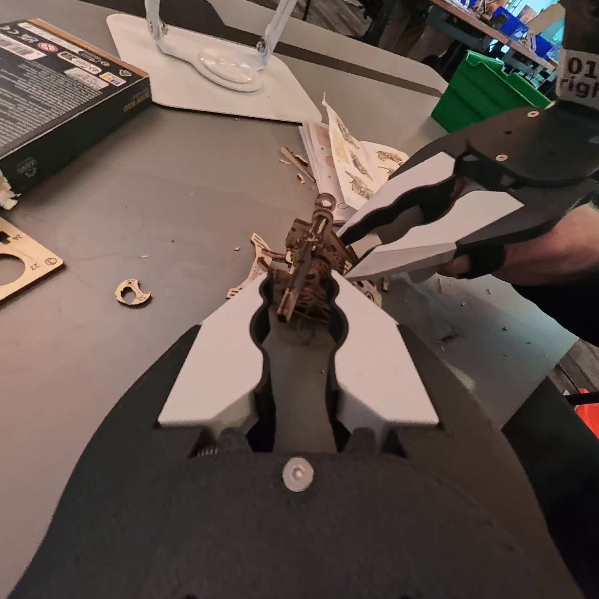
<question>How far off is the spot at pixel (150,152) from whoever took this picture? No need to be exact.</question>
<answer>~0.21m</answer>
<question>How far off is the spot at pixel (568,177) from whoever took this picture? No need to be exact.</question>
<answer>~0.13m</answer>
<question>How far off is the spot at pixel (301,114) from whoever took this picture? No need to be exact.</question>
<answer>~0.33m</answer>
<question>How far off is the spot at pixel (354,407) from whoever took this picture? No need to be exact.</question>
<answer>~0.07m</answer>
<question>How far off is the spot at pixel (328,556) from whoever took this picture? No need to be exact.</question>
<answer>~0.04m</answer>
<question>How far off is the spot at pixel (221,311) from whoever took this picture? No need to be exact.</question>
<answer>~0.10m</answer>
